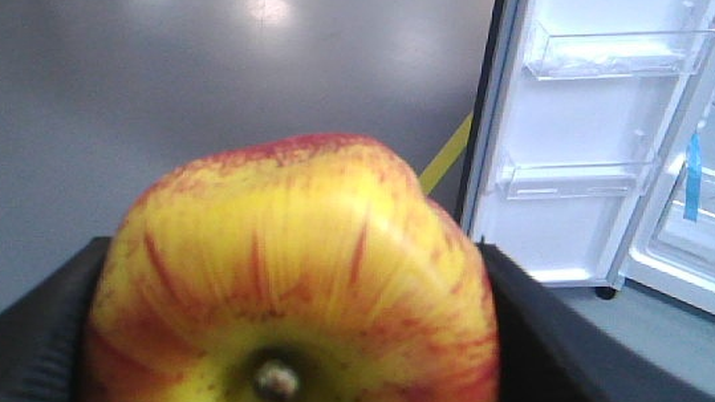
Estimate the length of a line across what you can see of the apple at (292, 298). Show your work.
Real size ~ 5.7 cm
Edges: (94, 298), (491, 298)
Size in the image = 491 - 94 = 397 px
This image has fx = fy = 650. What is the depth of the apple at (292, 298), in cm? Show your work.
Depth = focal length * real size / size in the image = 650 * 5.7 / 397 = 9.3 cm
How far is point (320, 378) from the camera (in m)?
0.093
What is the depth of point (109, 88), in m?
2.336
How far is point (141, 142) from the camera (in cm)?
207.8
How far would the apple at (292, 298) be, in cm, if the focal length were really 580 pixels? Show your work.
Depth = focal length * real size / size in the image = 580 * 5.7 / 397 = 8.3 cm
